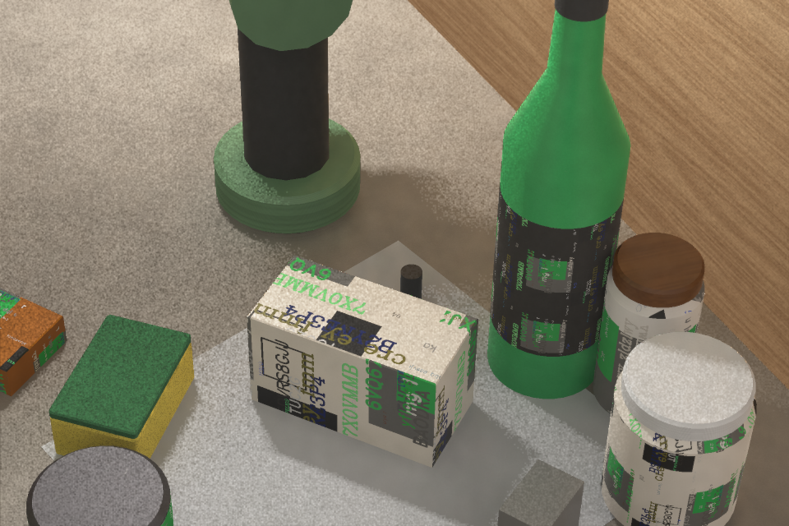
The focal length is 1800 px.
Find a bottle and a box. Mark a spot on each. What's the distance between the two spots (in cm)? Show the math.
Bottle: pixel (558, 214), depth: about 106.3 cm
Box: pixel (362, 359), depth: about 109.1 cm
Gap in the image plane: about 14.5 cm
Depth gap = 109.1 - 106.3 = 2.8 cm
Distance = sqrt(gap in the image plane^2 + depth gap^2) = sqrt(14.5^2 + 2.8^2) = 14.8 cm
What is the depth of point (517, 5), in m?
1.713
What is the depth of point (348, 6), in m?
1.168
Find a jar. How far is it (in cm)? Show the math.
Location: (646, 301)
Opposite edges: (601, 318), (697, 331)
Size in the image = sqrt((697 - 601)^2 + (331 - 318)^2) = 97 px
Actual size: about 5.9 cm
Depth = focal length * actual size / size in the image = 1800 * 5.9 / 97 = 109.5 cm
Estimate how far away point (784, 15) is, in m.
1.351
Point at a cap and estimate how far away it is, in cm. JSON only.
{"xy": [411, 280], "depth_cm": 121.7}
